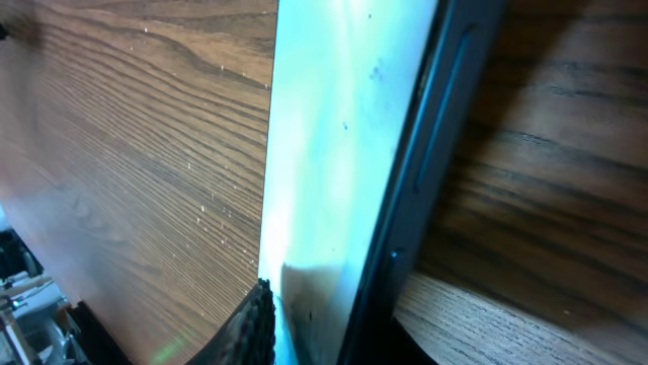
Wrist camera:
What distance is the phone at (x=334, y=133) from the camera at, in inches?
3.0
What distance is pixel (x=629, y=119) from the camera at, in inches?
2.4
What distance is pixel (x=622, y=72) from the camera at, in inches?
2.4
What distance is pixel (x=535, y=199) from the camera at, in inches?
2.9
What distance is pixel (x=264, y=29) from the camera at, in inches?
4.3
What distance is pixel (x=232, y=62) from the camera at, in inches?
4.8
